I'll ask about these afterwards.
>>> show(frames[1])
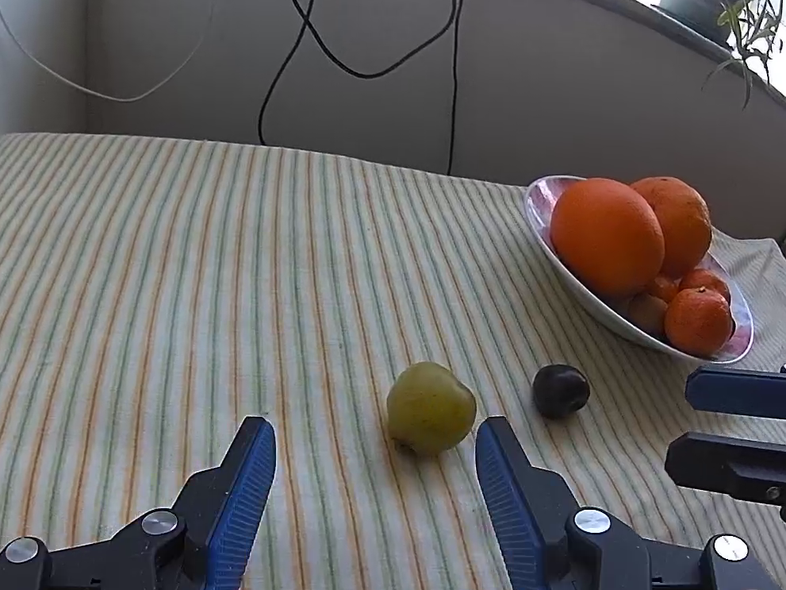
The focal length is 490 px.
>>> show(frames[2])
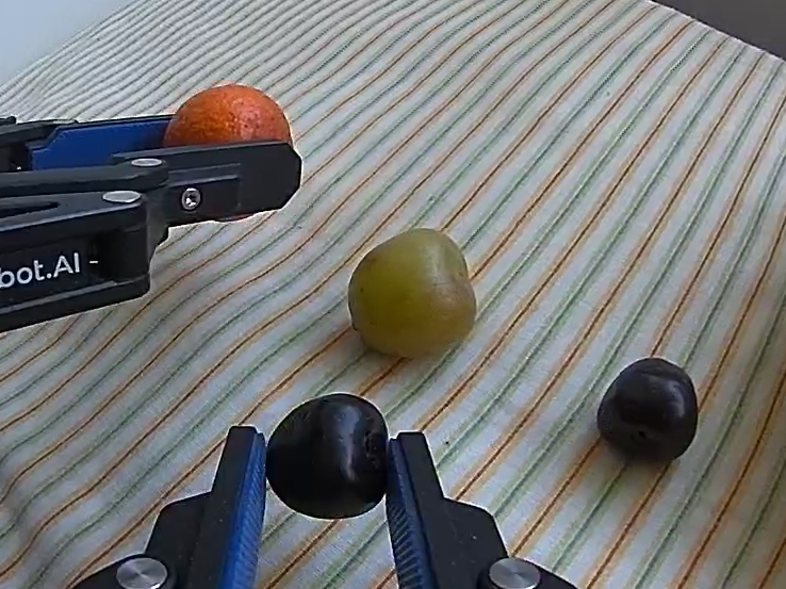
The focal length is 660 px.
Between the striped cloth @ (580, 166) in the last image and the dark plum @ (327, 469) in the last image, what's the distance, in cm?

My estimate is 14.8 centimeters.

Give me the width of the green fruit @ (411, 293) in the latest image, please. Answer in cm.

Approximately 3.2 centimeters.

